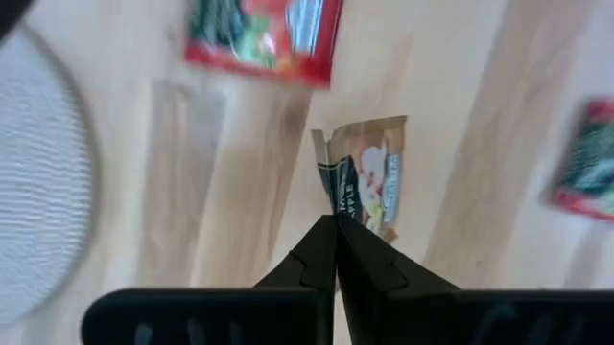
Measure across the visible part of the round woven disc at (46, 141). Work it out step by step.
Actual span: about 13.1 cm
Edges: (46, 55), (46, 297)
Span in the image = 297 - 55 = 242 px
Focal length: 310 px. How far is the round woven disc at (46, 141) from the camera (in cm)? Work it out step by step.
Distance from the camera = focal length * actual span / span in the image = 310 * 13.1 / 242 = 16.8 cm
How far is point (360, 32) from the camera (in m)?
0.16
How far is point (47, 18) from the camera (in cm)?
15.6
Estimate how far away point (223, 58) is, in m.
0.16
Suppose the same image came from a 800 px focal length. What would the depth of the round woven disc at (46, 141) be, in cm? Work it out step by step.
Distance from the camera = focal length * actual span / span in the image = 800 * 13.1 / 242 = 43.3 cm
